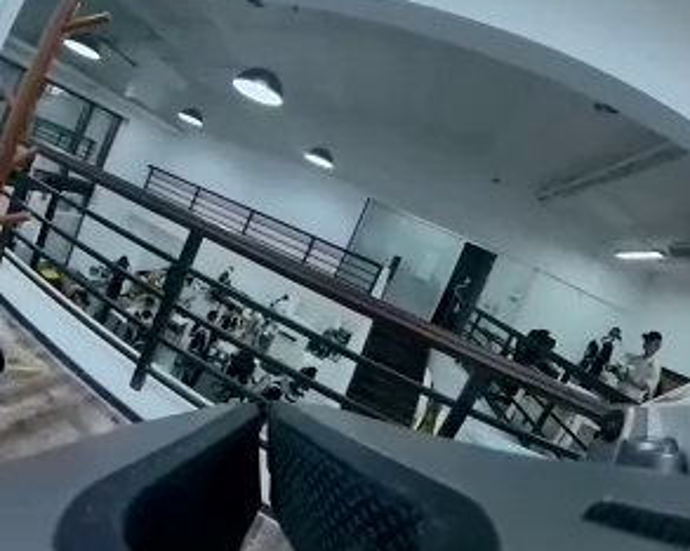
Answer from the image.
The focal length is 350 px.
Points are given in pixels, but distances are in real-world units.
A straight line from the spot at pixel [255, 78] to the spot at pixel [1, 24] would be 2.14 metres long.
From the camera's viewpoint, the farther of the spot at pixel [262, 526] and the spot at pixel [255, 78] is the spot at pixel [255, 78].
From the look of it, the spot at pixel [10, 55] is 3.12 metres from the camera.
